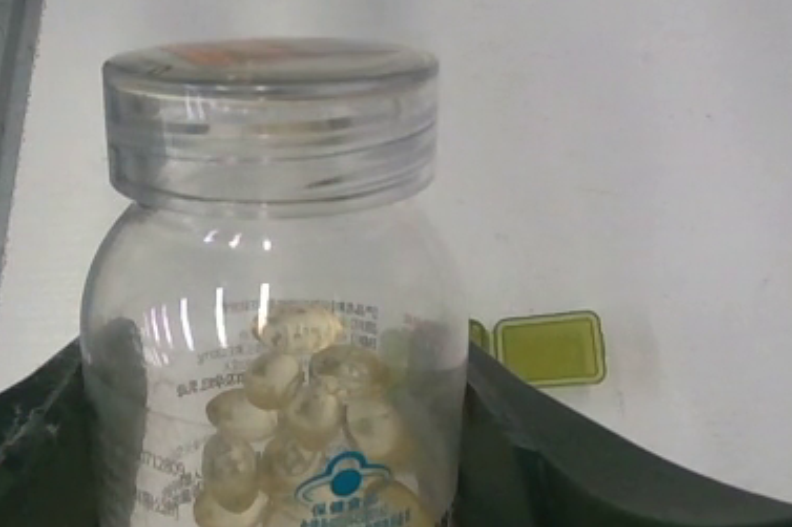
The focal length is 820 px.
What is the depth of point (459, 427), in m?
0.110
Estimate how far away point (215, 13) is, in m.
0.423
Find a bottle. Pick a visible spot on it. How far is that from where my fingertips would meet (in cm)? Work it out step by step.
Where the fingertips would meet: pixel (278, 336), depth ≈ 14.9 cm
Bottle: pixel (276, 311), depth ≈ 8.4 cm
Forward = object depth - fingertip depth = 8.4 - 14.9 = -6.5 cm
Right of the fingertips ≈ 0.0 cm
Down from the fingertips ≈ -1.0 cm
Distance = √(forward² + right² + down²) = √((-6.5)² + 0.0² + (-1.0)²) = 6.6 cm
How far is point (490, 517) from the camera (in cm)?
9.8
